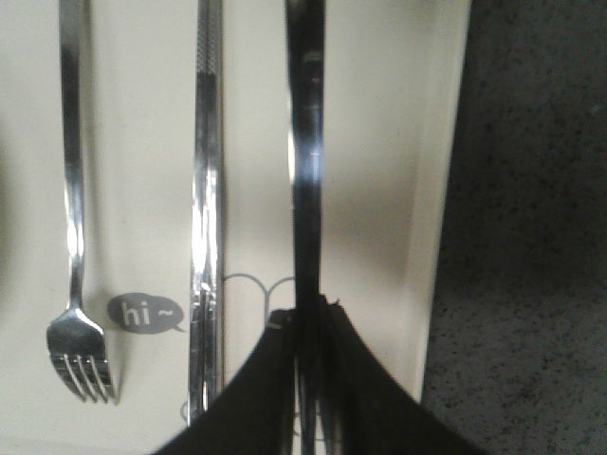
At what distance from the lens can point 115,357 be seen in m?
0.201

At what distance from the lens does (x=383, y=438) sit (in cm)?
6.3

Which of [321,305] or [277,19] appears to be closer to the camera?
[321,305]

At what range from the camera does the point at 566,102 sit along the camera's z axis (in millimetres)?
167

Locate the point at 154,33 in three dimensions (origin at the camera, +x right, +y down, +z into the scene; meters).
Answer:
(-0.054, -0.067, 0.173)

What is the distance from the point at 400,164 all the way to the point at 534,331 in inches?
3.32

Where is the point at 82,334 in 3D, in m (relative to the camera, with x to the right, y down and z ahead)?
(-0.086, 0.046, 0.186)

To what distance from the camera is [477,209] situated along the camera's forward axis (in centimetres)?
17.7

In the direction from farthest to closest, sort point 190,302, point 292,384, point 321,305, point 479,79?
point 190,302 → point 479,79 → point 321,305 → point 292,384

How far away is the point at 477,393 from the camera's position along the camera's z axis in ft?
0.627

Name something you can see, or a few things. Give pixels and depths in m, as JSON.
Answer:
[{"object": "shiny metal spoon", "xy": [305, 171], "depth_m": 0.108}]

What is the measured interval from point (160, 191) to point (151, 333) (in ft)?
0.200

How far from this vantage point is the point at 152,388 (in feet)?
0.664

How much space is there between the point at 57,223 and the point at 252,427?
15.6cm

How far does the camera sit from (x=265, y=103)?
0.573 feet

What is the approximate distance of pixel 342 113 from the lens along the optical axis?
0.568ft

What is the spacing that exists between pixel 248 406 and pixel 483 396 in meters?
0.150

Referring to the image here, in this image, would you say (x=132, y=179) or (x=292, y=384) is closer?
(x=292, y=384)
